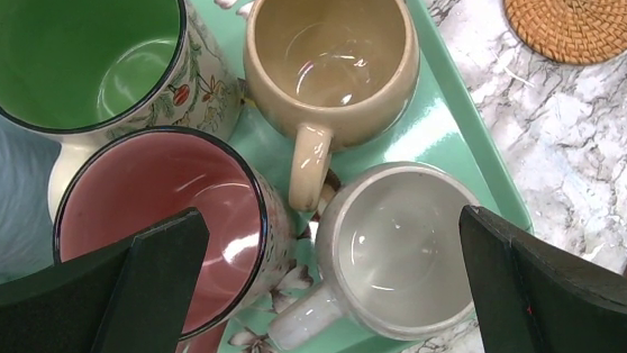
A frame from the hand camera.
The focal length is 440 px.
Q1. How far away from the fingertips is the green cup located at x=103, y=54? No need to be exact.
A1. 22 cm

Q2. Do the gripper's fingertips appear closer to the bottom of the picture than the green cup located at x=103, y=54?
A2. yes

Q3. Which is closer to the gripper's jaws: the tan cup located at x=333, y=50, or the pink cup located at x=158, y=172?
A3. the pink cup

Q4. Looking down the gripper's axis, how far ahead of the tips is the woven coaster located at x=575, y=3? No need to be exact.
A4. 22 cm

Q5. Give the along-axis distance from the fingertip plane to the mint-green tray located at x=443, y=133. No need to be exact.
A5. 13 cm

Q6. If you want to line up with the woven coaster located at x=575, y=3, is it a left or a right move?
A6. right

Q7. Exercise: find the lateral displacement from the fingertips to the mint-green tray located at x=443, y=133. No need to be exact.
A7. right 7 cm

